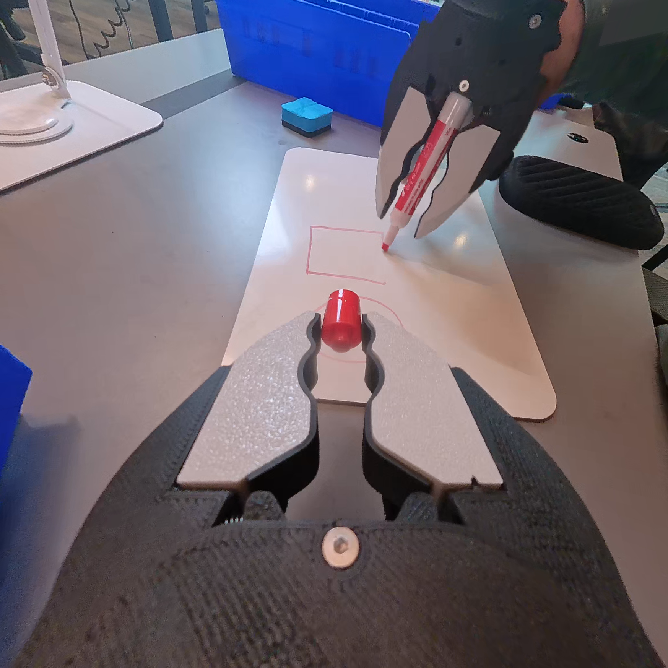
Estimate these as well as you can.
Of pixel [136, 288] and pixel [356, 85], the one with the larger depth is pixel [356, 85].
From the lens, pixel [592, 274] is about 30 centimetres away.
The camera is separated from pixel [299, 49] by 42 centimetres.
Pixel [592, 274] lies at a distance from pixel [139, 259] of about 41 centimetres.
